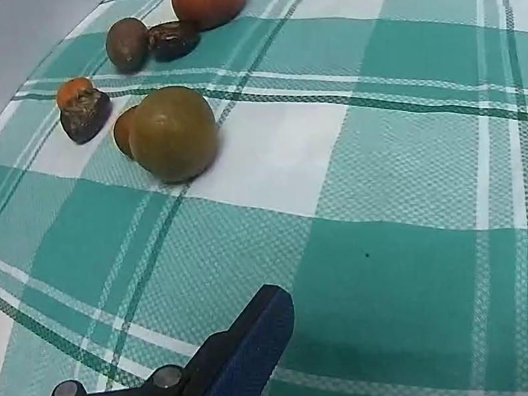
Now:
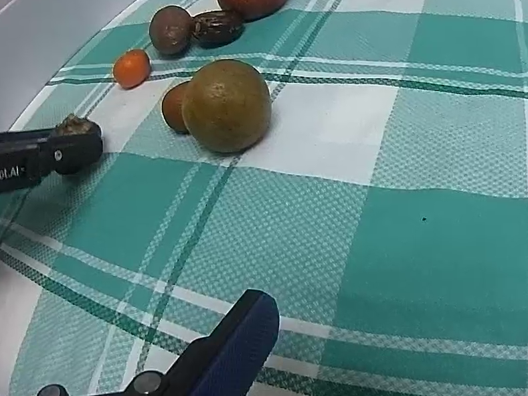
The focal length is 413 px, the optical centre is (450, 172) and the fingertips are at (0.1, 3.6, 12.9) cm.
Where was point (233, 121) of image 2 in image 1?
[176, 151]
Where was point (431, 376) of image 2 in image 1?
out of view
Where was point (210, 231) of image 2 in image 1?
[161, 265]
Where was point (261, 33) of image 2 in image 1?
[216, 43]
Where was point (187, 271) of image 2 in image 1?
[141, 308]
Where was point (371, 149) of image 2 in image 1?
[317, 176]
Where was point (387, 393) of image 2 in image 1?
out of view
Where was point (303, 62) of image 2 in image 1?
[254, 78]
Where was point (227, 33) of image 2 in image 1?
[182, 45]
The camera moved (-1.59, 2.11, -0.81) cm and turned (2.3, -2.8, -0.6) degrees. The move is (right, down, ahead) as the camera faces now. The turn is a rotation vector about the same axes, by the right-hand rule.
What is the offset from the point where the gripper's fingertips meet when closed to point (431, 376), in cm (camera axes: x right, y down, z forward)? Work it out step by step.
In image 1: out of view, so can't triangulate
Depth by eye ≈ 13.2 cm
Right of the camera ≈ -0.7 cm
Down from the camera ≈ 7.1 cm
From the fingertips = (right, down, depth) - fingertips = (-0.7, 7.1, 13.2) - (0.1, 3.6, 12.9) = (-0.8, 3.5, 0.3) cm
Between the fingers? no
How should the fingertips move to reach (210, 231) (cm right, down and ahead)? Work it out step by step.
In image 1: (161, 265)
Lens distortion: too large to triangulate
Depth by eye ≈ 16.6 cm
Right of the camera ≈ -11.1 cm
Down from the camera ≈ 2.7 cm
From the fingertips = (right, down, depth) - fingertips = (-11.1, 2.7, 16.6) - (0.1, 3.6, 12.9) = (-11.2, -0.9, 3.7) cm
Between the fingers? no
